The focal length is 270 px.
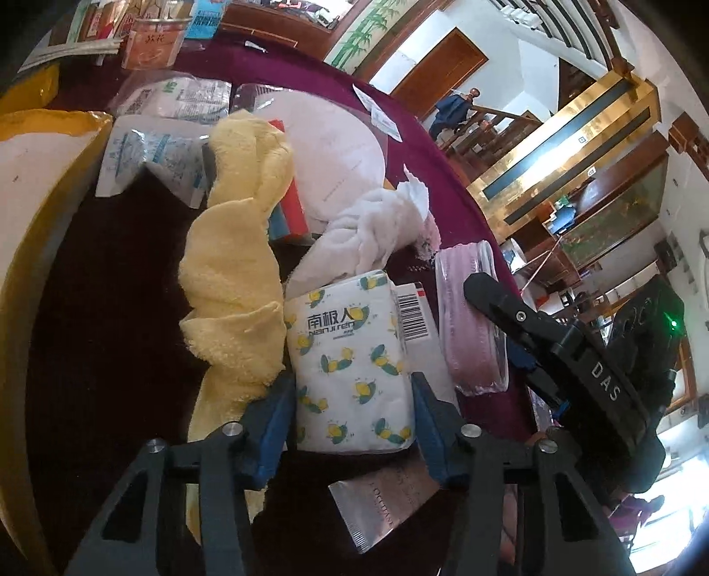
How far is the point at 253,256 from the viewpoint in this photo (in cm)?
10.8

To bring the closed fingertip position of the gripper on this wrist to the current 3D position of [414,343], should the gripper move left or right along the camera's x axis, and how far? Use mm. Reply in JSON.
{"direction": "right", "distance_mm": 33}

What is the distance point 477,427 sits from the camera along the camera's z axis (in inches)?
2.91

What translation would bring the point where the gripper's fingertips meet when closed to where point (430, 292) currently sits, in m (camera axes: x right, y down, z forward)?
(0.074, -0.047, 0.112)

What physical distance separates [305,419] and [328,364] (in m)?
0.026

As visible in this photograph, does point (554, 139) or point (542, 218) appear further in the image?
point (542, 218)

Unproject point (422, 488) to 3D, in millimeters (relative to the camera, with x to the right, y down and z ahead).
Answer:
(38, 98, 118)

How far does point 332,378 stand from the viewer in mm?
109

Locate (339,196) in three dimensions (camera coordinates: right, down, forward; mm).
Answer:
(-7, -76, 179)

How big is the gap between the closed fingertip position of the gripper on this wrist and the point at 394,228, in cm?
8.8

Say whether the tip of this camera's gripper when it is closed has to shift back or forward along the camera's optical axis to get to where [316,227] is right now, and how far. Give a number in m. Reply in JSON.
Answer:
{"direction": "forward", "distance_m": 0.037}

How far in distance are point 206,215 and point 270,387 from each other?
77 mm

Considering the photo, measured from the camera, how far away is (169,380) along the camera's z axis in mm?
99

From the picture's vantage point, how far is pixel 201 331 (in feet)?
0.301

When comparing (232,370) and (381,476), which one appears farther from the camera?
(381,476)

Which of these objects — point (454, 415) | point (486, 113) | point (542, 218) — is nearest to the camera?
point (454, 415)

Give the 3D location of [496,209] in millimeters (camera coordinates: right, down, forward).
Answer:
(1175, -771, 1864)

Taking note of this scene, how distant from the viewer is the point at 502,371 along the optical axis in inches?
5.35

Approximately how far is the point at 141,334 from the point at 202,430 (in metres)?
0.053

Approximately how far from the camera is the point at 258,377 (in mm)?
100

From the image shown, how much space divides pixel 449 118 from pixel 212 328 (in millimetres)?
3371

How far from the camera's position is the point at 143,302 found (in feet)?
0.344

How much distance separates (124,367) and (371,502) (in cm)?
12.8

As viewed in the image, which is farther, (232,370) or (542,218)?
(542,218)

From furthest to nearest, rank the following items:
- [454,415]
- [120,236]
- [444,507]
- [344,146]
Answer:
[344,146], [444,507], [120,236], [454,415]

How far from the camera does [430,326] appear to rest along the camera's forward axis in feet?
0.469

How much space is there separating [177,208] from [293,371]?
12.2cm
